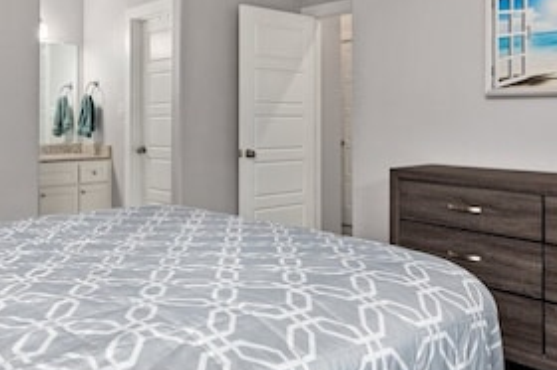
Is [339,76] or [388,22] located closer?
[388,22]

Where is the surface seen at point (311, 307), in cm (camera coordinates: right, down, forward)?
(6, 25, 130)

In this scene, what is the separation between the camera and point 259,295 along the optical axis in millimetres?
1346

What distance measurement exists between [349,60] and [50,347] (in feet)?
17.0

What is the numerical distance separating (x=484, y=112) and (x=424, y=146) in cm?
40

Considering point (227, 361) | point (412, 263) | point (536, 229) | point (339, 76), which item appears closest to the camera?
point (227, 361)

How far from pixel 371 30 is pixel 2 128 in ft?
7.53

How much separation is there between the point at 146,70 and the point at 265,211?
5.87 ft

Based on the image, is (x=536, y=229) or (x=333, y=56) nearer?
(x=536, y=229)

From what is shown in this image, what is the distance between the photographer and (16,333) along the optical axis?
1.06 meters

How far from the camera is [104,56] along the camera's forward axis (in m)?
5.49

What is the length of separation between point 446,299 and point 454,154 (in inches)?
82.4

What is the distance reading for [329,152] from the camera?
5439 millimetres

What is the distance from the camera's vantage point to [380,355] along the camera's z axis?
1.24m

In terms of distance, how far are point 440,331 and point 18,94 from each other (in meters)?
2.74

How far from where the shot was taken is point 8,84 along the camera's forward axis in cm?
322

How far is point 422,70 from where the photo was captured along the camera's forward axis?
11.6 feet

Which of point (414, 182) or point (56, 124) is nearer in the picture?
point (414, 182)

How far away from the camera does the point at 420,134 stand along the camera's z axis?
359cm

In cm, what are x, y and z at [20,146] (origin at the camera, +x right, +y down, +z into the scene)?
(-149, -22, 330)

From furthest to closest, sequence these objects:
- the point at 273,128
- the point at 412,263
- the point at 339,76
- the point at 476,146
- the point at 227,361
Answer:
the point at 339,76
the point at 273,128
the point at 476,146
the point at 412,263
the point at 227,361

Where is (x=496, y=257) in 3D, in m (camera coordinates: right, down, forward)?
(0.92, 0.30, 2.78)

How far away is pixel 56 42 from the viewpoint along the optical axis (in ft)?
18.0
